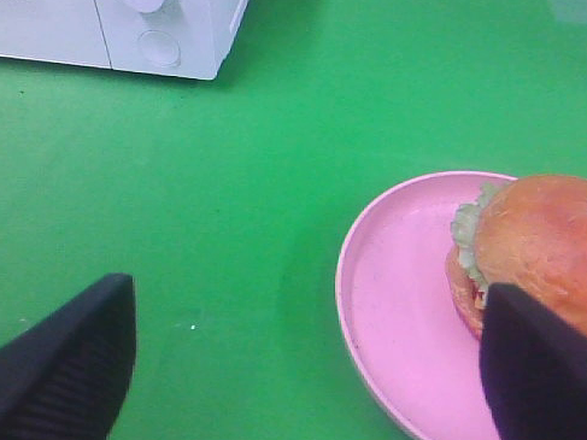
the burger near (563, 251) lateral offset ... right by 0.131 metres
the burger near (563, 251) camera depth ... 0.314 metres
